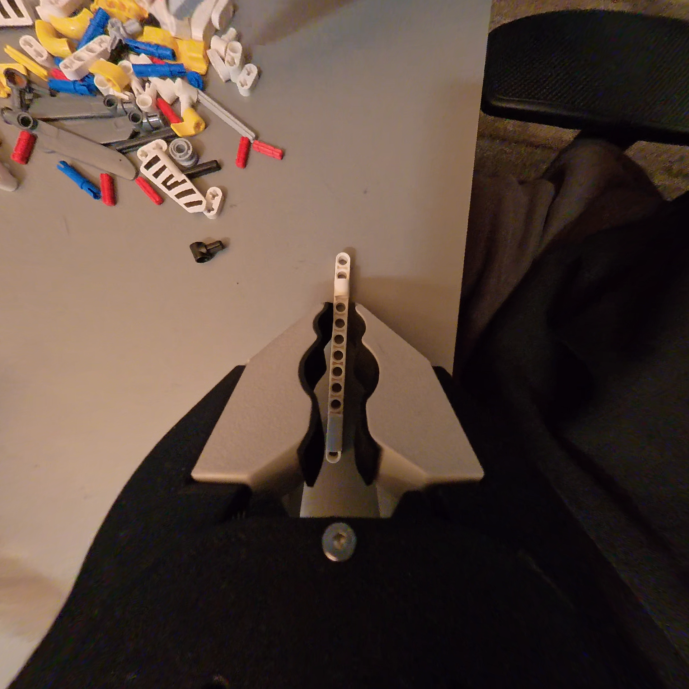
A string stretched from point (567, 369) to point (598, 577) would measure 102 mm.
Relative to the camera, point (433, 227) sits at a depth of 159 mm.
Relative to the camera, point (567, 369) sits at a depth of 169 mm.
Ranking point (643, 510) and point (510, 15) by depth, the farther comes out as point (510, 15).
